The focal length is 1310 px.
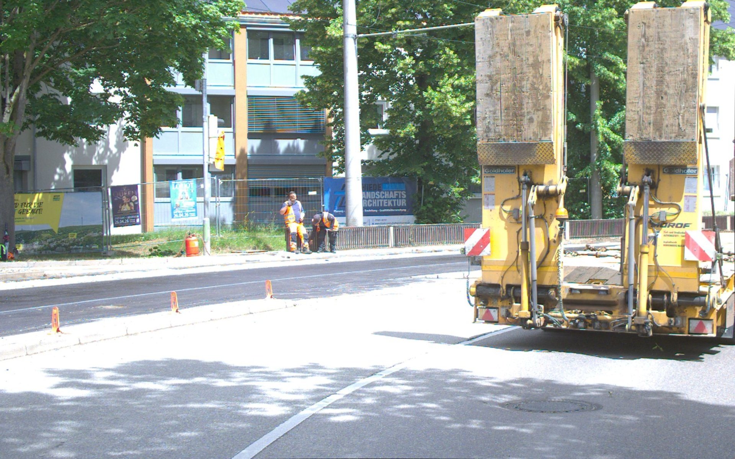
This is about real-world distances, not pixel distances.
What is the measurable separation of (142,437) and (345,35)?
102 ft

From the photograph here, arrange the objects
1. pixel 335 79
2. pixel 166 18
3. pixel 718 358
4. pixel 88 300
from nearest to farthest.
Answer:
pixel 718 358 → pixel 88 300 → pixel 166 18 → pixel 335 79

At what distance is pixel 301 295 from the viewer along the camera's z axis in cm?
2102

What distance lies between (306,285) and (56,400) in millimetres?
12852

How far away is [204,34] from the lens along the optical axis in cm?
3028

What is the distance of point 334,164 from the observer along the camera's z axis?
167 ft

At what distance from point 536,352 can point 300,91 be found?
37579 mm

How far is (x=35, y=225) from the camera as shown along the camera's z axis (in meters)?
37.6

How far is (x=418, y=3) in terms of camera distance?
40101mm

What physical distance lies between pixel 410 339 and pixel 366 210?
835 inches

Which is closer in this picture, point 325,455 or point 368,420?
point 325,455

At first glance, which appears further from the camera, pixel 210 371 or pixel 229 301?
pixel 229 301

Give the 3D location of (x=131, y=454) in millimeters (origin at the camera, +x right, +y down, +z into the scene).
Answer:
(-1409, 1379, 7926)

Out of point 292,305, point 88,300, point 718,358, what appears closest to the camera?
point 718,358

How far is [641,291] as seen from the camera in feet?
41.2

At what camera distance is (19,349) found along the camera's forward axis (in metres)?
12.5

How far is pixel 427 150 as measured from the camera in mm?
43311

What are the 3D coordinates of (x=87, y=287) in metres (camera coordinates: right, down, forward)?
(-4.68, 1.05, 22.14)

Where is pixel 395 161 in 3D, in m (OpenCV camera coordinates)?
(0.99, -2.05, 42.81)

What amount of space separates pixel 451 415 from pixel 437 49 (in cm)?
3287

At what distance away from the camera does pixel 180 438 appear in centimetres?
851

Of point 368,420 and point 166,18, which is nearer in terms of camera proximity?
point 368,420

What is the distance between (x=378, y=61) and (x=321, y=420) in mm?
33518
